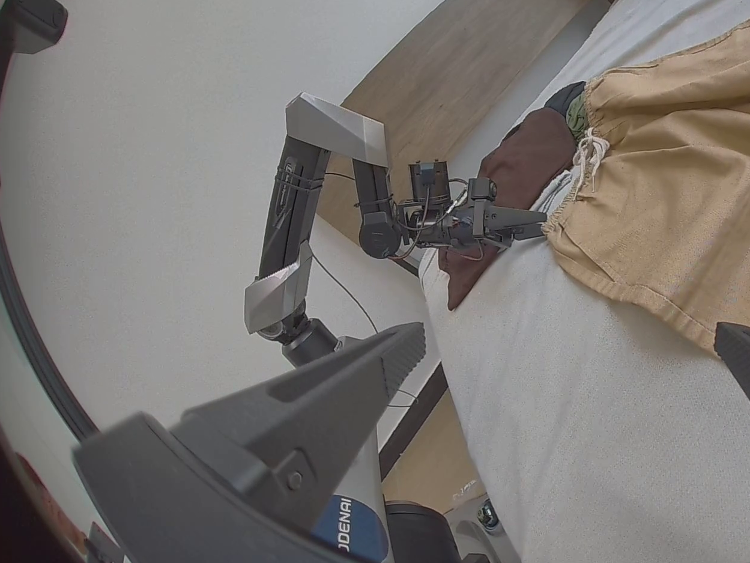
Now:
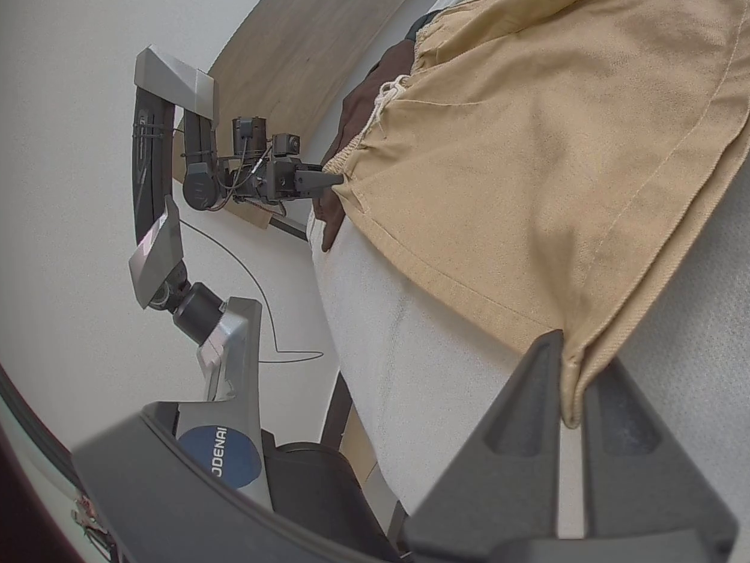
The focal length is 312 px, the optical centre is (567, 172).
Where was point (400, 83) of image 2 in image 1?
[566, 173]
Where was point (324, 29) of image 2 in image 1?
[458, 79]
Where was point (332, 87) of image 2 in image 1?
[462, 135]
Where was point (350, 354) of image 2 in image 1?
[491, 443]
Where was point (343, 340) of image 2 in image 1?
[478, 422]
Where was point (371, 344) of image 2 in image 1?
[528, 449]
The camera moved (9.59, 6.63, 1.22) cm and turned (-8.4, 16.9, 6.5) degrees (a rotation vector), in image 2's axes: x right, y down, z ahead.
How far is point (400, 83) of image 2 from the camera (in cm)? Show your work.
Same point in image 1: (566, 173)
Lens distortion: too large to triangulate
Depth ≈ 36.6 cm
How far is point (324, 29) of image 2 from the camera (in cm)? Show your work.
Same point in image 1: (458, 79)
Lens distortion: too large to triangulate
Depth ≈ 79.1 cm
